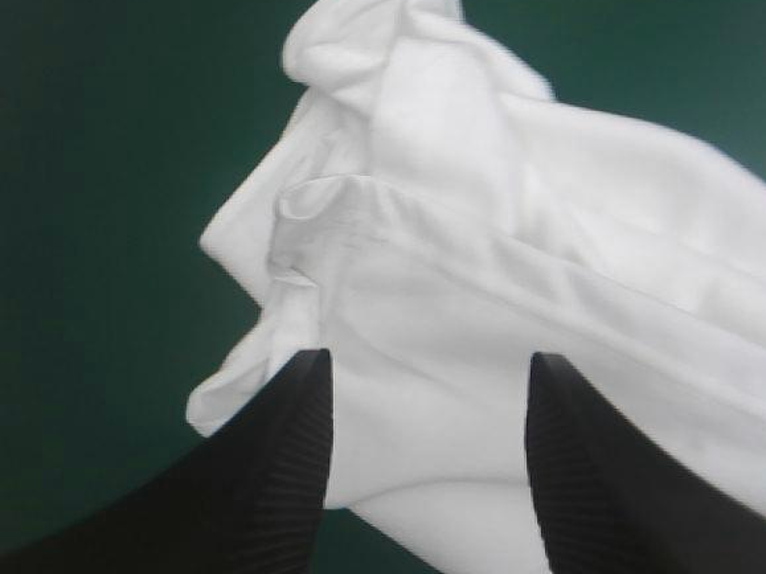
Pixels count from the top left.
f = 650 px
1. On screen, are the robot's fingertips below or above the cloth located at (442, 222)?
The robot's fingertips appear below the cloth located at (442, 222) in the photo.
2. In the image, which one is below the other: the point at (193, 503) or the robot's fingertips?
In the image, the point at (193, 503) is below the robot's fingertips.
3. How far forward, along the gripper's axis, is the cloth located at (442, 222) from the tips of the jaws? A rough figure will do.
Around 14cm to go.
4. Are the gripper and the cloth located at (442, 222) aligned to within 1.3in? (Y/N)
Y
